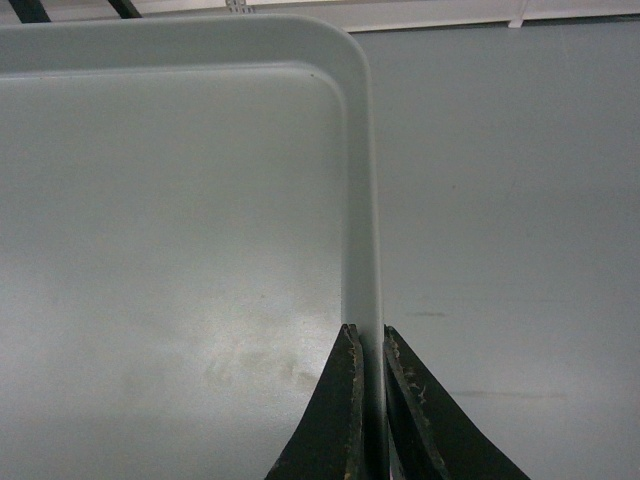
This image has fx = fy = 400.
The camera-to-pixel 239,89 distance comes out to 14.8 cm.
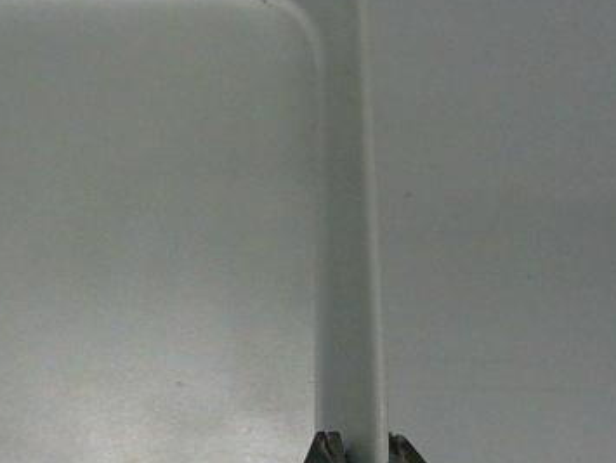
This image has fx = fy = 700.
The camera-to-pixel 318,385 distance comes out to 11.1 cm.
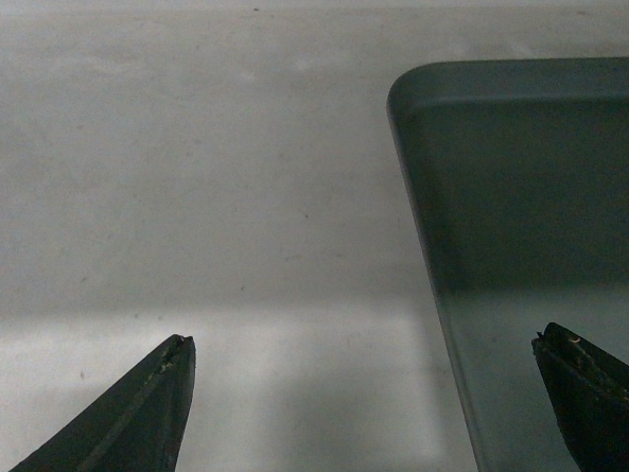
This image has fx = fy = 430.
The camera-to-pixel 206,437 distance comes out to 11.6 cm.
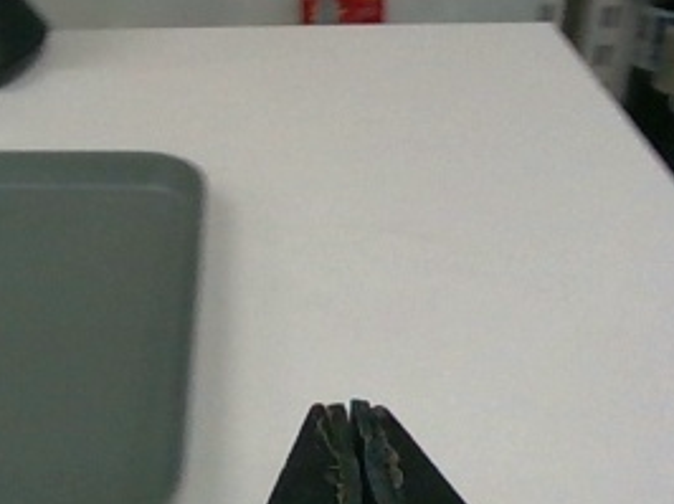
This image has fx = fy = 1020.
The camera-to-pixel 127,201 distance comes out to 49.6 cm.
